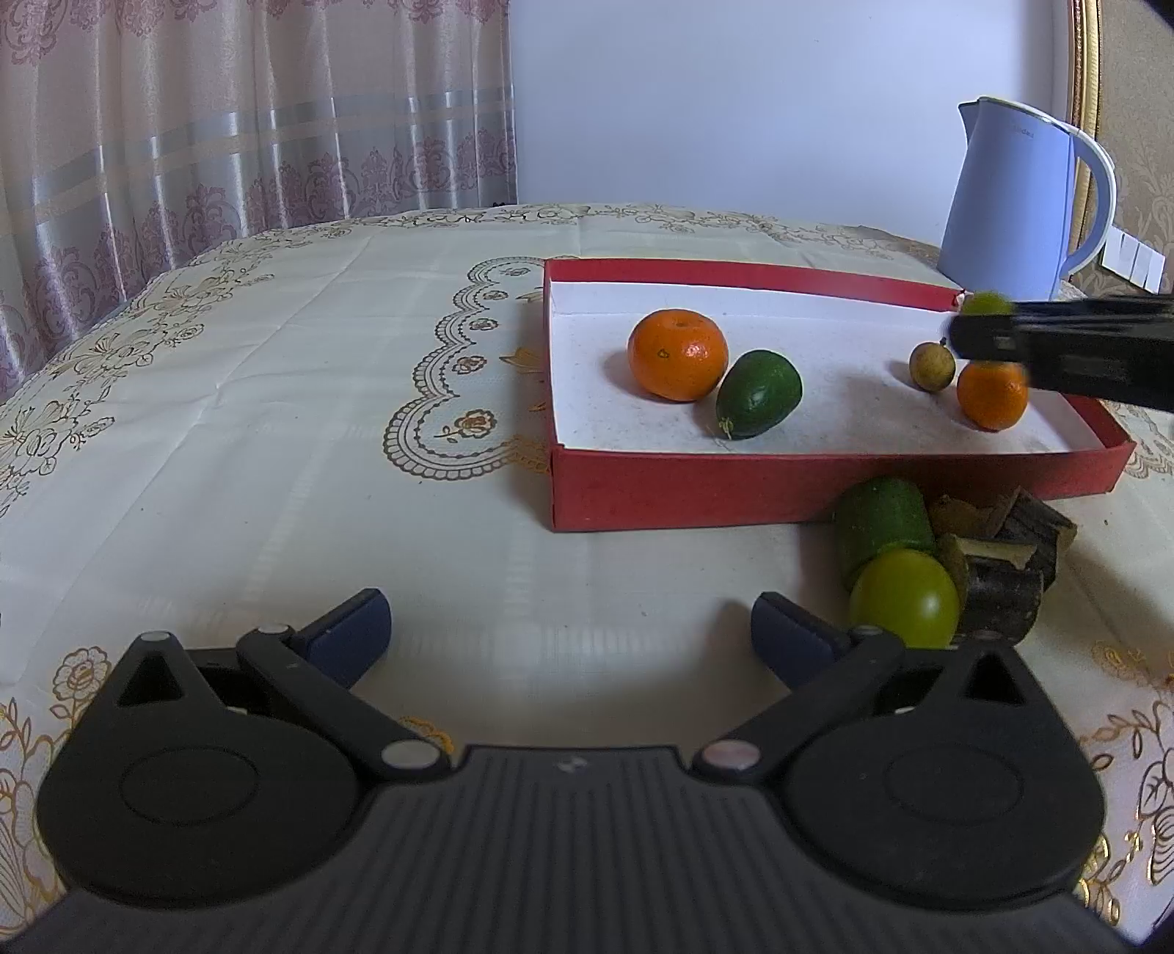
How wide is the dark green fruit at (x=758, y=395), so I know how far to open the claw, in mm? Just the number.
30
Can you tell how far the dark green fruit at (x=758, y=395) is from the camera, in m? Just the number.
0.202
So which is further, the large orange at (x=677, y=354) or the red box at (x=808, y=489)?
large orange
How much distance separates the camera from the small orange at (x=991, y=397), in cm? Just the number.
21.9
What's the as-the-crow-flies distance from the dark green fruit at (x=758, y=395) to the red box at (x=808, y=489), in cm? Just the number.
5.0
